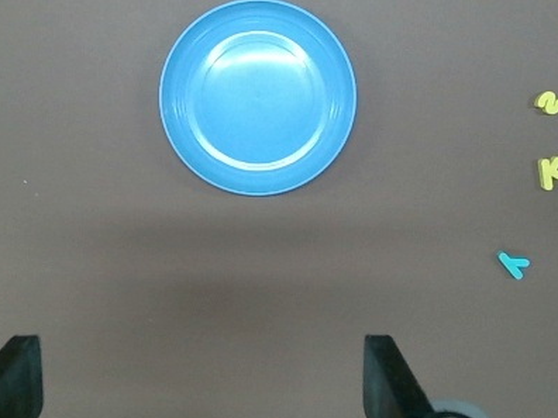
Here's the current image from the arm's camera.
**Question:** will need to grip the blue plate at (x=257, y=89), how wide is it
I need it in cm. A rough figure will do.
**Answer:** 20

